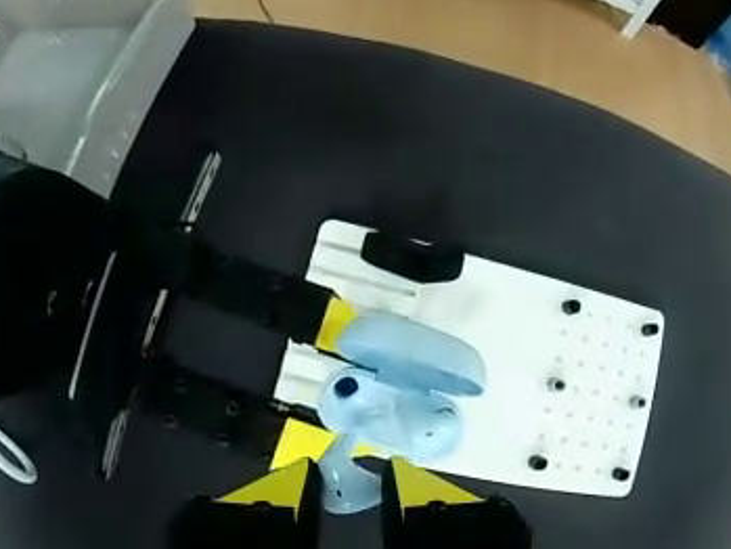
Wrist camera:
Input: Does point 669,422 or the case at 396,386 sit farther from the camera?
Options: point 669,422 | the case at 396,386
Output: point 669,422
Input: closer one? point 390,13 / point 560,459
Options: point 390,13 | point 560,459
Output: point 560,459
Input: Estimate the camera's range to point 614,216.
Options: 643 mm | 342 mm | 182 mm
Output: 342 mm
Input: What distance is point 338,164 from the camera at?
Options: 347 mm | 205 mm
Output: 347 mm
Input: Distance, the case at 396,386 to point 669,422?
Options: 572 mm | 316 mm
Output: 316 mm
